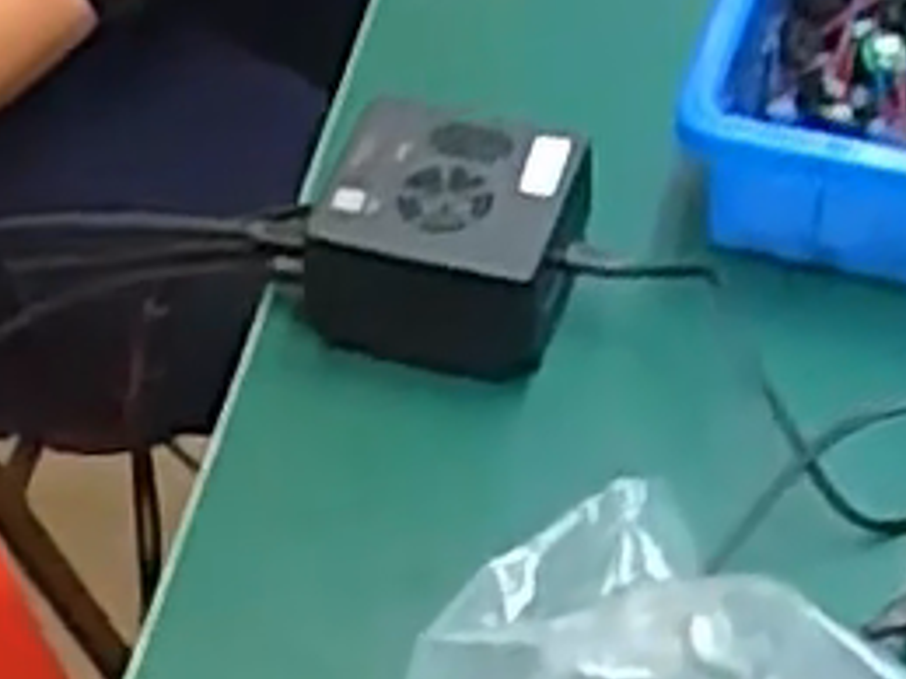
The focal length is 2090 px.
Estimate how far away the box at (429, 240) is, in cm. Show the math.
Edge pixels: (305, 226), (572, 282)
Real size: about 8.7 cm
Size in pixels = sqrt((572 - 305)^2 + (282 - 226)^2) = 273 px
Depth = focal length * real size / size in pixels = 2090 * 8.7 / 273 = 66.6 cm
